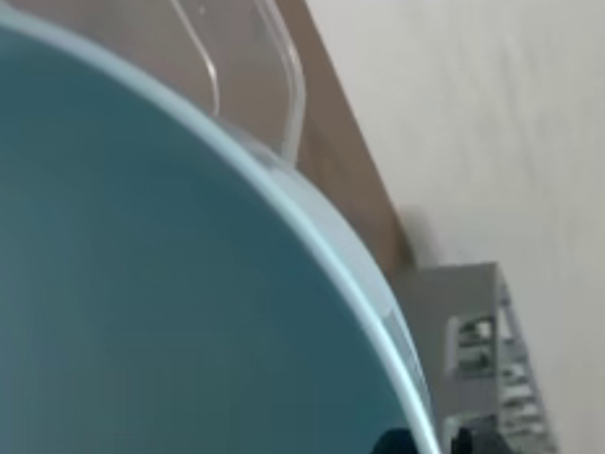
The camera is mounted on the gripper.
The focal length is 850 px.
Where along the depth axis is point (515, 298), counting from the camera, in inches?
36.4in.

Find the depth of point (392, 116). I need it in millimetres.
749mm.

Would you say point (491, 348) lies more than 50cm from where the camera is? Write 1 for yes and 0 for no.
1

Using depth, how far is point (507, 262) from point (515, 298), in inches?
2.5in.

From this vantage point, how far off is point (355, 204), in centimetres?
71.5cm.

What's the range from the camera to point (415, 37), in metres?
0.686m.

